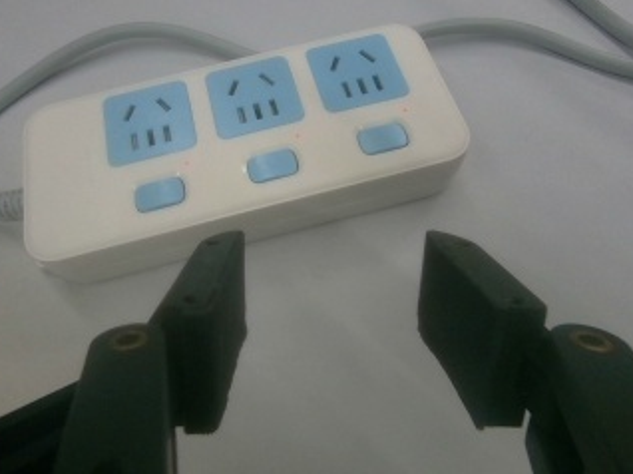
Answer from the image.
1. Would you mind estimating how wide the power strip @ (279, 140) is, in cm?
7.1 cm
